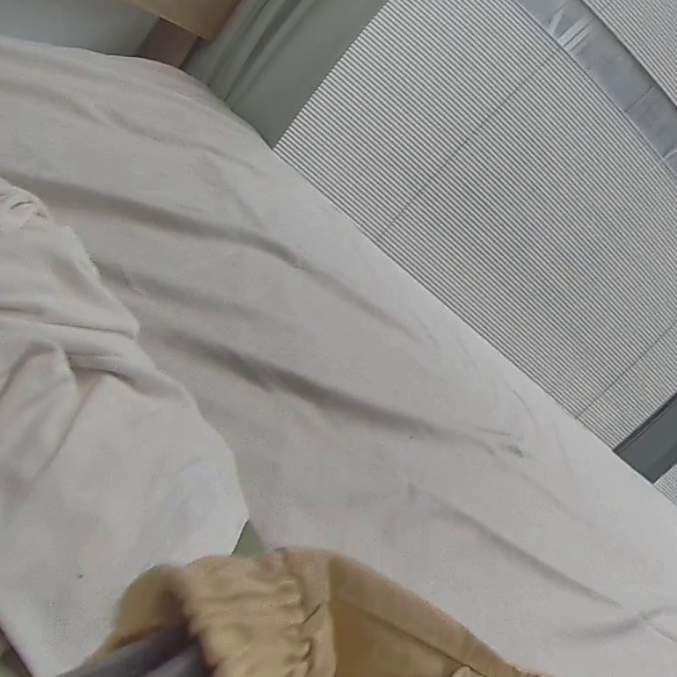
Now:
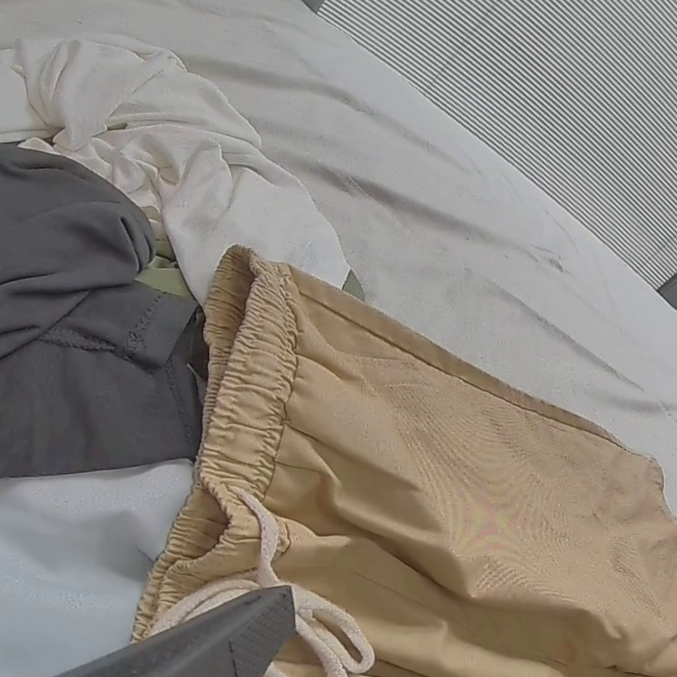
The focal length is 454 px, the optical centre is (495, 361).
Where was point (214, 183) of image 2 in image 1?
[42, 408]
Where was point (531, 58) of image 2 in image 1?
[487, 215]
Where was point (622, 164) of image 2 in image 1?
[575, 325]
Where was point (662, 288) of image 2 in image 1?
[618, 449]
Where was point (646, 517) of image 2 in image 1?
out of view
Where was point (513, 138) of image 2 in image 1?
[465, 297]
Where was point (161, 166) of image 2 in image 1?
out of view
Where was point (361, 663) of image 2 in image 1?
out of view
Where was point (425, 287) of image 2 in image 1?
[356, 525]
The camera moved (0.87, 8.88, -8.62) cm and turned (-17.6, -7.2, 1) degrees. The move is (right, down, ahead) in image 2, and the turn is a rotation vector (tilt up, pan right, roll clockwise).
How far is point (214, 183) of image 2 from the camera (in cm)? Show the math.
Same point in image 1: (42, 408)
Lens distortion: too large to triangulate
Estimated depth ≈ 24.7 cm
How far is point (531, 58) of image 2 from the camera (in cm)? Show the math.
Same point in image 1: (487, 215)
Lens distortion: too large to triangulate
Estimated depth ≈ 101.7 cm
